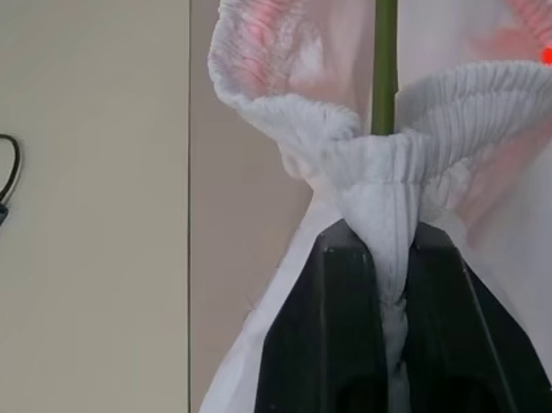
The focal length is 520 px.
<question>how far away is pixel (162, 382) from the camera in this shot</question>
<answer>Estimated at 29.4 cm.</answer>
<question>What distance is pixel (175, 210) from the camera at?</question>
<answer>Roughly 34.7 cm.</answer>
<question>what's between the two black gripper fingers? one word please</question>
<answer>fabric</answer>
<question>Pixel (159, 214) is it farther from camera than the gathered waistband at (385, 159)?</question>
<answer>Yes</answer>
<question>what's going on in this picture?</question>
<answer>a black gripper is pinching a piece of white elasticated fabric above a pale surface, with a thin green stick-like thing behind it and a bit of black cable off to the left.</answer>
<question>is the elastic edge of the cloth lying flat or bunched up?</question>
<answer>it's bunched up and gathered.</answer>
<question>What is the true 3D distance from the gathered waistband at (385, 159) to pixel (162, 382)?</question>
<answer>25.6 cm or so.</answer>
